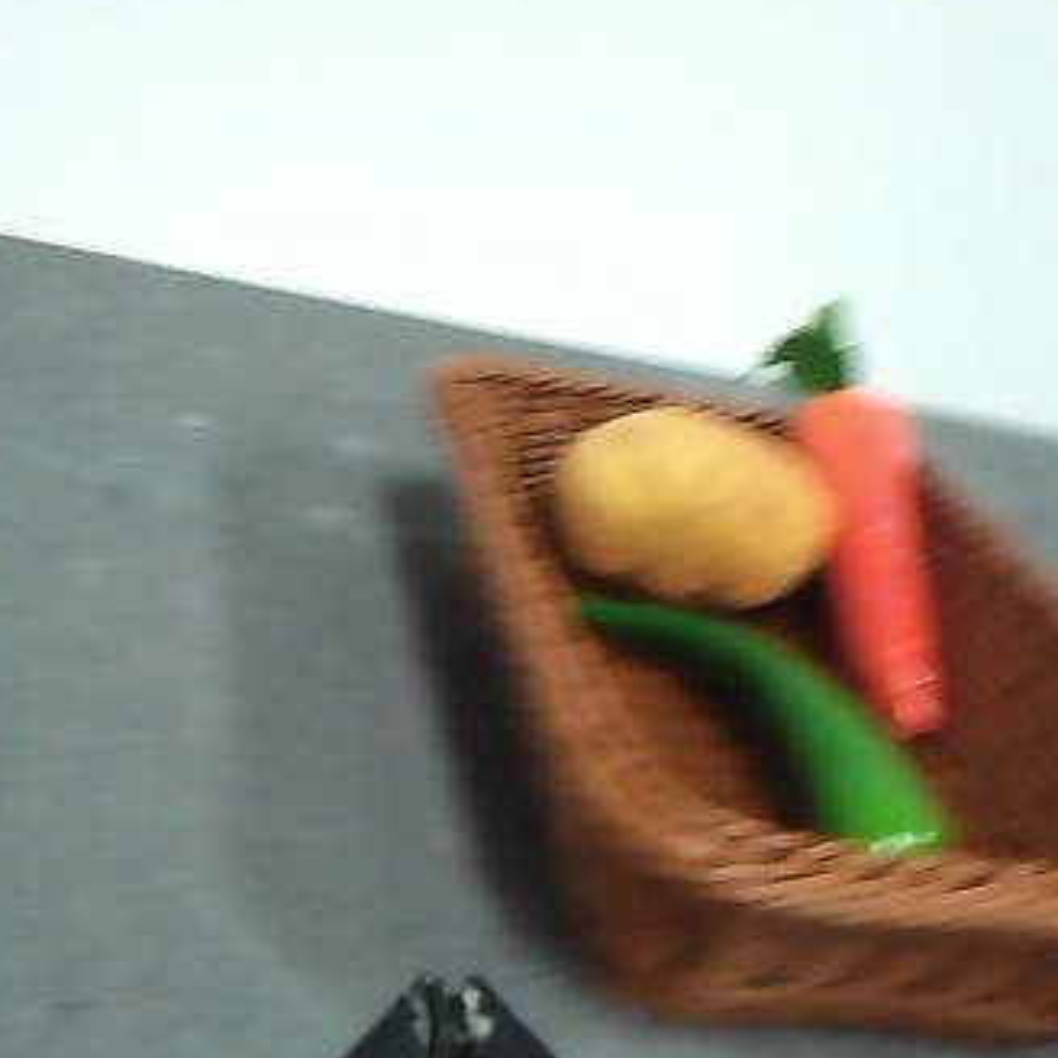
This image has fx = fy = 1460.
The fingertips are 12.5 cm off the table.
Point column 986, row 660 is 3.9 cm above the table.
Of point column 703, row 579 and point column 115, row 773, point column 703, row 579 is higher.
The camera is 21.6 cm above the table.
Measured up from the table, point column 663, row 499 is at 5.2 cm.
